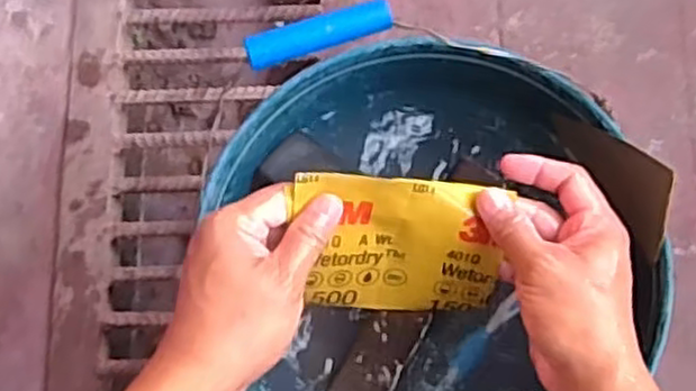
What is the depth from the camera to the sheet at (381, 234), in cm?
51.8
